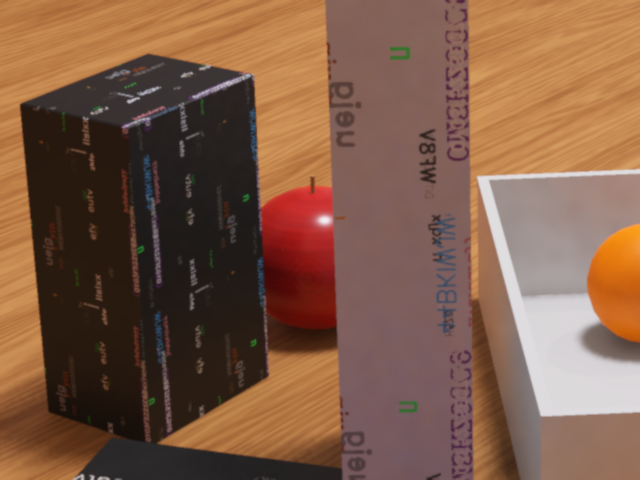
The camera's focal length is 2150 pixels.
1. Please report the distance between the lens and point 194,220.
107.1 cm
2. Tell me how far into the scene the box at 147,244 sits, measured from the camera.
104.5 cm
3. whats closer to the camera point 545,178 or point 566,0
Point 545,178
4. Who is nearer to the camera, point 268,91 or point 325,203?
Point 325,203
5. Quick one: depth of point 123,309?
105.9 cm
